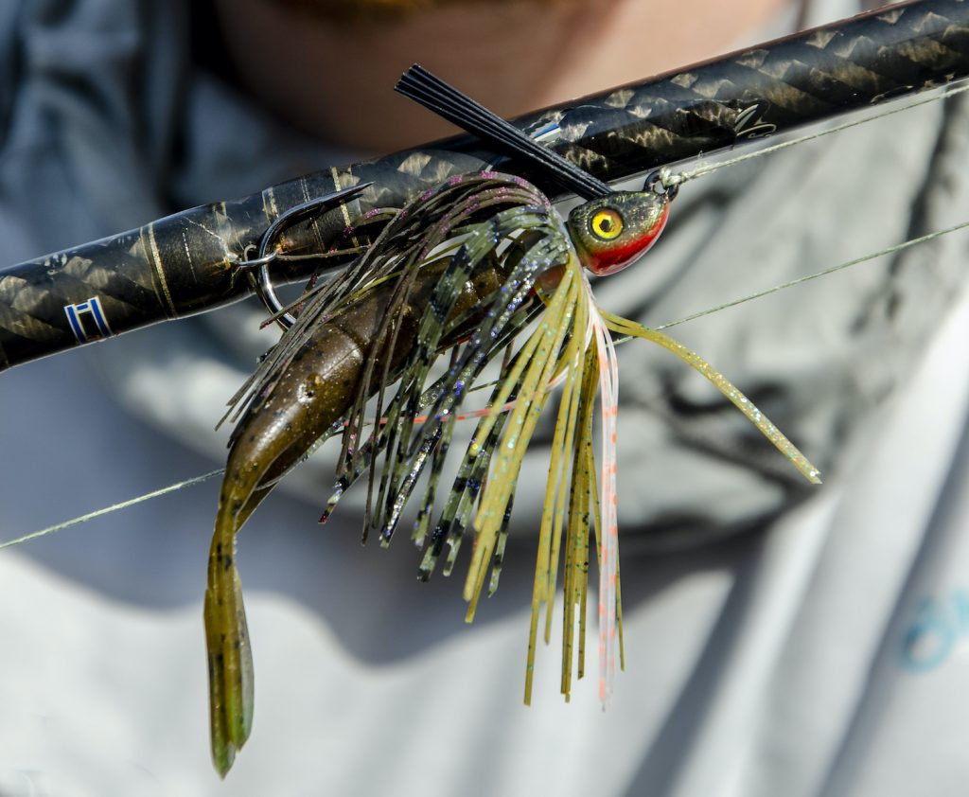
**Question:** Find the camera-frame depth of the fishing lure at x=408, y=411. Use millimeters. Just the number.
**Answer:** 231

